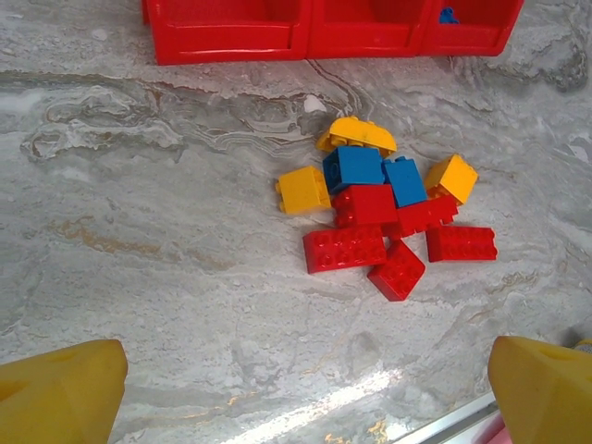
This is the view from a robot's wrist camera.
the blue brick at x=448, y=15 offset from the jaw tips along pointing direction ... 38.0 centimetres
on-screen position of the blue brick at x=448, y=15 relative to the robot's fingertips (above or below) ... Above
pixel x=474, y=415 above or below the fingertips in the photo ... Below
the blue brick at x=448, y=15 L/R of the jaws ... Right
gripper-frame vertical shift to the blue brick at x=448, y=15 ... Up: 10.7 centimetres
